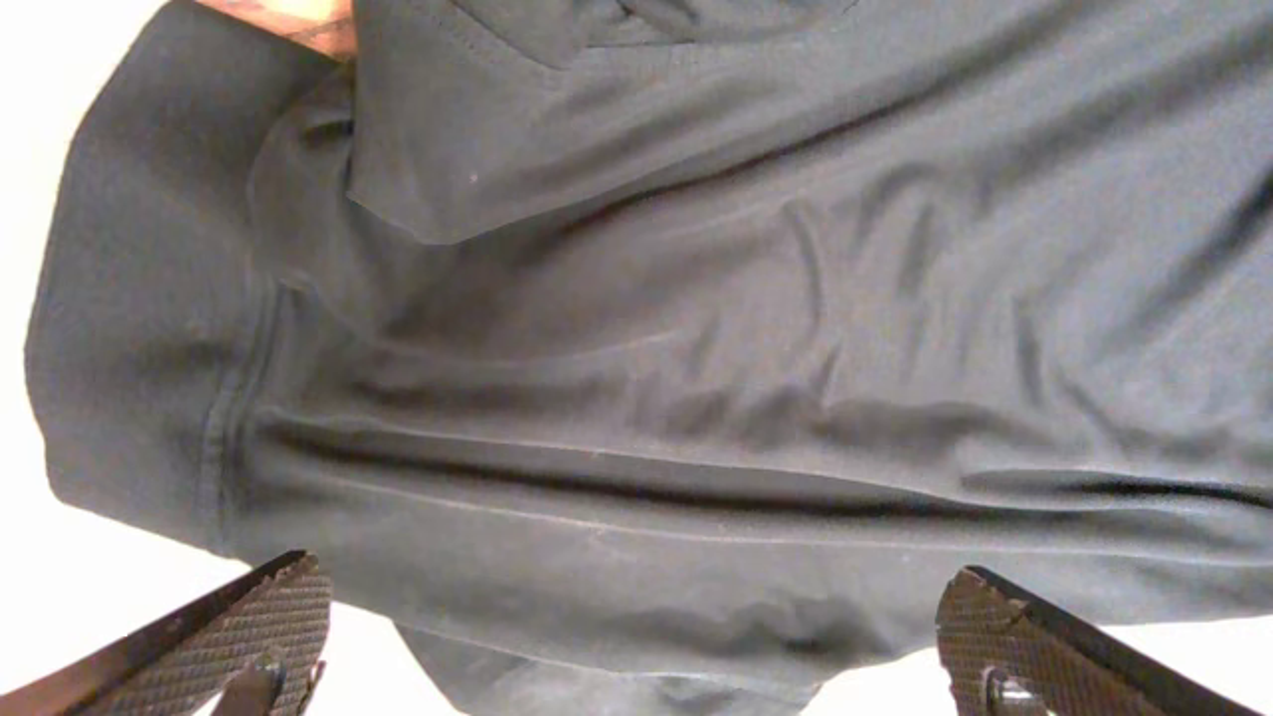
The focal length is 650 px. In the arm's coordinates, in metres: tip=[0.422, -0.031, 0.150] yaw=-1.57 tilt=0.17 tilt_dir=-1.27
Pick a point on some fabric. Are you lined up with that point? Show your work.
Fabric: at (657, 400)
Going straight down, the gripper lands at: (570, 283)
Gap right in the picture ≈ 0.034 m
Gap up in the picture ≈ -0.051 m
Picture right, in the arm's axes = (cos(yaw), sin(yaw)) = (cos(-1.57), sin(-1.57)) = (0.001, -1.000)
Picture up, in the arm's axes = (-sin(yaw), cos(yaw)) = (1.000, 0.001)
Move = gap right · picture right + gap up · picture up = 0.034 · (0.001, -1.000) + (-0.051) · (1.000, 0.001) = (-0.051, -0.034) m
New position = tip + move = (0.422, -0.031) + (-0.051, -0.034) = (0.371, -0.065) m
Length of the move = √((-0.051)² + (-0.034)²) = 0.061 m
Lined up (within 0.02 m)? 0.061 ≥ 0.02, so no
